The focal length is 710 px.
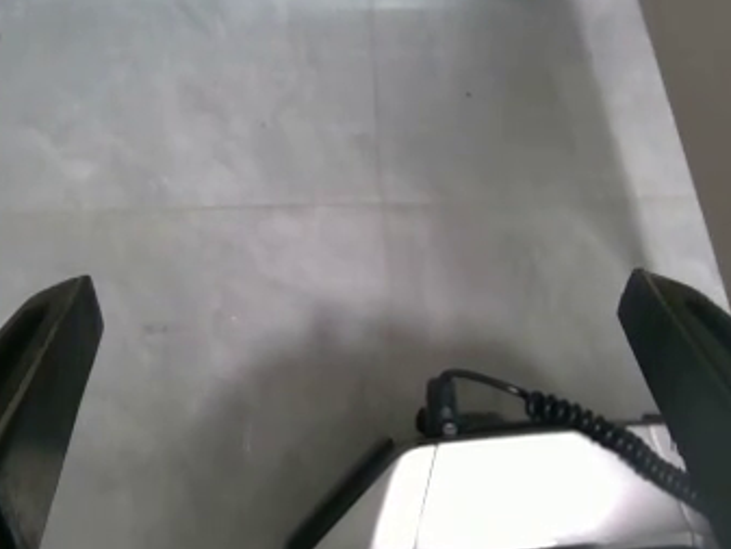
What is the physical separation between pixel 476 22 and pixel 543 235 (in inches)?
10.24

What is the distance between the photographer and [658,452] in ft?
1.82

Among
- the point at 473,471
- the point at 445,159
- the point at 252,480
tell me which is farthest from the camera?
the point at 445,159

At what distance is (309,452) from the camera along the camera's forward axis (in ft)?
2.44

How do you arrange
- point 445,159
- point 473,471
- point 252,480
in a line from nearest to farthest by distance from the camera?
1. point 473,471
2. point 252,480
3. point 445,159

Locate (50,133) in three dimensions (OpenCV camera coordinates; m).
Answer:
(-0.338, -0.151, 0.745)

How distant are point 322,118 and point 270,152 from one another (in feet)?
0.23

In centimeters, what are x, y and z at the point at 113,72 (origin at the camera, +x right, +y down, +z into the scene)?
(-27.7, -21.9, 76.9)

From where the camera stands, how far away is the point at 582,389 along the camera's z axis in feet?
2.66

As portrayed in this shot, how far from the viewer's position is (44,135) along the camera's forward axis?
74.3cm

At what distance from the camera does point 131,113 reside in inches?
30.15

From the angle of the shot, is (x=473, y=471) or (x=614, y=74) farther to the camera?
(x=614, y=74)

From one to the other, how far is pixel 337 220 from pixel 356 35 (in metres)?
0.22

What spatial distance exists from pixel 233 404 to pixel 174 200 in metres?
0.23

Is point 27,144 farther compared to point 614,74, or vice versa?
point 614,74

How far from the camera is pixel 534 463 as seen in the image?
53.5 centimetres

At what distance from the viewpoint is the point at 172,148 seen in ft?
2.52

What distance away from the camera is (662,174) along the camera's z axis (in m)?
0.88

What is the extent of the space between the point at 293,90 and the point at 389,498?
48.1 cm

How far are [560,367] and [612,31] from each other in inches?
16.09

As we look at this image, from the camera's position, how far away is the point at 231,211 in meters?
0.77

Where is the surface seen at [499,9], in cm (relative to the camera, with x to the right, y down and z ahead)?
(15.3, -30.8, 86.8)

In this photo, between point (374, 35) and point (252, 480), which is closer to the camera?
point (252, 480)
